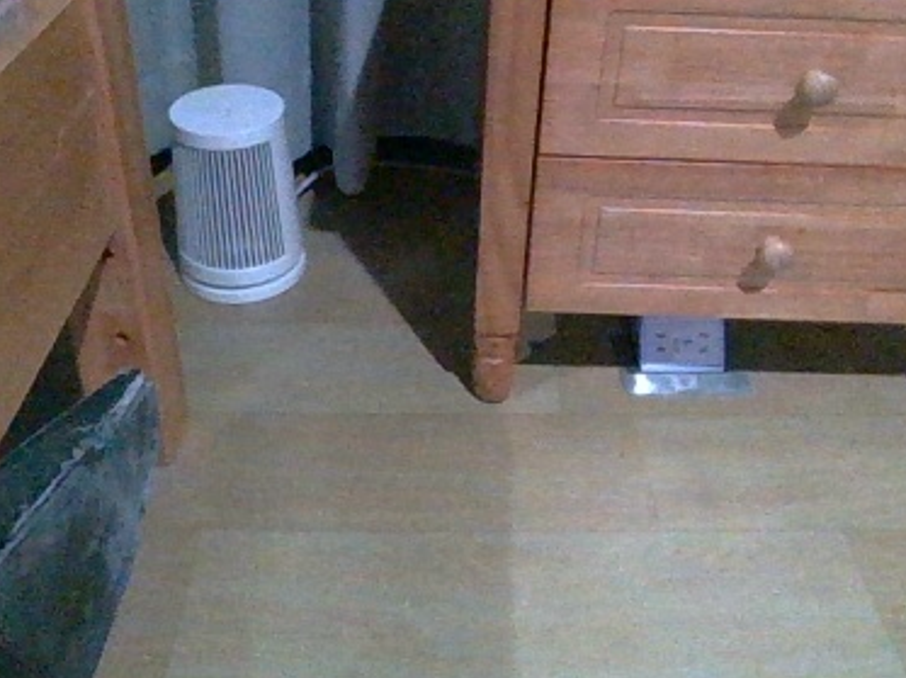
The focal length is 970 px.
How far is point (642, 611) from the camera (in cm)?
69.1
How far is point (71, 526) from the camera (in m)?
0.082
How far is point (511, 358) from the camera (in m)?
0.828
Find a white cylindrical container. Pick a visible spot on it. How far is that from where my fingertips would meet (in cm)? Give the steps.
Where the fingertips would meet: at (537, 415), depth ≈ 10.2 cm
White cylindrical container: at (236, 198), depth ≈ 93.9 cm
Ahead = object depth - fingertip depth = 93.9 - 10.2 = 83.7 cm
Right of the fingertips ≈ -21.8 cm
Down from the fingertips ≈ -3.3 cm
Distance = sqrt(ahead^2 + right^2 + down^2) = sqrt(83.7^2 + (-21.8)^2 + (-3.3)^2) = 86.6 cm
